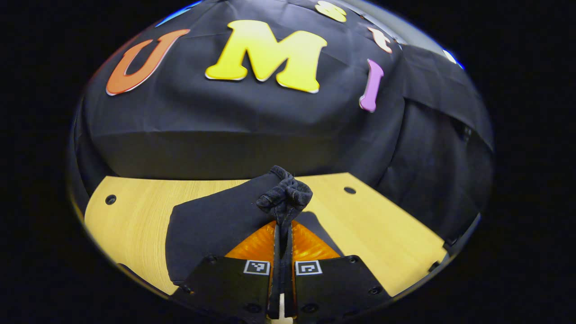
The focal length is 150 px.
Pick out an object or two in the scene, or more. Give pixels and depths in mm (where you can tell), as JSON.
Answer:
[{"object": "bunched cuffs", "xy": [285, 197], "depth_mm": 131}, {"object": "light wooden table", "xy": [387, 234], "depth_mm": 341}, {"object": "dark jeans", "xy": [211, 224]}]

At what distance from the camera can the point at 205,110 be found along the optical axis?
0.947 feet

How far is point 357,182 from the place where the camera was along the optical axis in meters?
0.61

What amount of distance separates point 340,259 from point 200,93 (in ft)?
1.33

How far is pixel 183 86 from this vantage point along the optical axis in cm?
23.1

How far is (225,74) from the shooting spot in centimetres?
26.1

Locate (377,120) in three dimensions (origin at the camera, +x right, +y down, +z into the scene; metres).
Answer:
(0.420, -0.233, 0.542)

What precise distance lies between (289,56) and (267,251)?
45.5cm

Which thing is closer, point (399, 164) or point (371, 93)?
point (371, 93)

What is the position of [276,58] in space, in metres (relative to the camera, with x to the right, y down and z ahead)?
(-0.028, -0.321, 0.280)

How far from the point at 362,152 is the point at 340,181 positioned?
0.19m

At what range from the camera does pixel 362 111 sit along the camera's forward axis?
1.563 ft

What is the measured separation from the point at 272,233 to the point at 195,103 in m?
0.35

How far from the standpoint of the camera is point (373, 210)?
0.46 meters

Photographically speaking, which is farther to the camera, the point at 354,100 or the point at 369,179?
the point at 369,179

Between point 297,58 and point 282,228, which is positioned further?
point 297,58

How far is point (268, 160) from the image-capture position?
43.1 cm

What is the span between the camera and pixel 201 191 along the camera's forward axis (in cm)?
34.6
